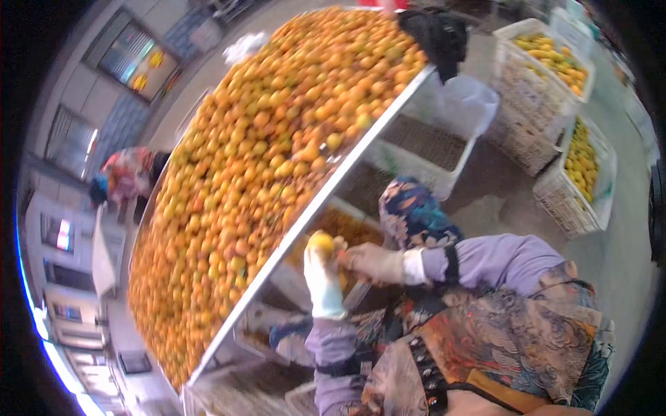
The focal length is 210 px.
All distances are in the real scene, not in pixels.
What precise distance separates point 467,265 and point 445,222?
0.151 metres

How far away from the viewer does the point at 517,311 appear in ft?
0.542

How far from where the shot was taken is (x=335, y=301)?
0.356 meters

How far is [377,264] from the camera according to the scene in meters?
0.336

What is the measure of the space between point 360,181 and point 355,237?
13.09 inches

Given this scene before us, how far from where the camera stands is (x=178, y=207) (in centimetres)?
59.6

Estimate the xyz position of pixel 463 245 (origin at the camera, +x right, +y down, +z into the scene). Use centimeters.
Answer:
(19.3, 5.1, 29.8)

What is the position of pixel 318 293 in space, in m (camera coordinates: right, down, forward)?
(-0.042, 0.141, 0.356)

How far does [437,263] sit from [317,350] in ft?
0.845

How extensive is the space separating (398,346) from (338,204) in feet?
1.585

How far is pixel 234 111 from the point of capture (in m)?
0.556

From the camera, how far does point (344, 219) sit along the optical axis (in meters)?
0.779

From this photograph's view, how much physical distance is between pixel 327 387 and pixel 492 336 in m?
0.282

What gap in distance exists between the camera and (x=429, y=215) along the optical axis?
16.13 inches

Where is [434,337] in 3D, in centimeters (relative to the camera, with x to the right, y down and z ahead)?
(14.2, 19.2, 26.4)

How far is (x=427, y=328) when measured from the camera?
0.286m

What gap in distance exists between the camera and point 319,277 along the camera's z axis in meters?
0.359

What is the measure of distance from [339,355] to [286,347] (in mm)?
169
